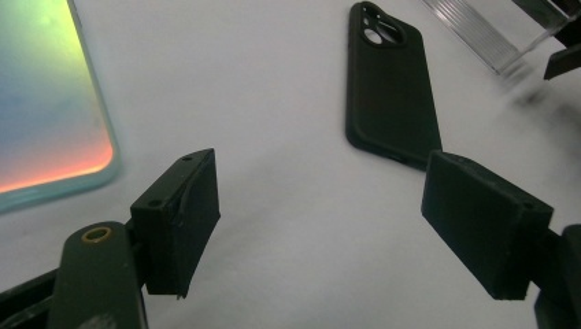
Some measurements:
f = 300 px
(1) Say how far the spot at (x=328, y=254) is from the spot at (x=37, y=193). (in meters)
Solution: 0.136 m.
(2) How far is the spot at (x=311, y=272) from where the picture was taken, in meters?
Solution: 0.150 m.
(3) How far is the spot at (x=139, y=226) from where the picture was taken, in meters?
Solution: 0.066 m.
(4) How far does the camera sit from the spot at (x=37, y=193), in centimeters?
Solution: 12.4 cm.
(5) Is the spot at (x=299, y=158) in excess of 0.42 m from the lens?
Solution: No.
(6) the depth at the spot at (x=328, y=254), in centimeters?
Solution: 15.8 cm.
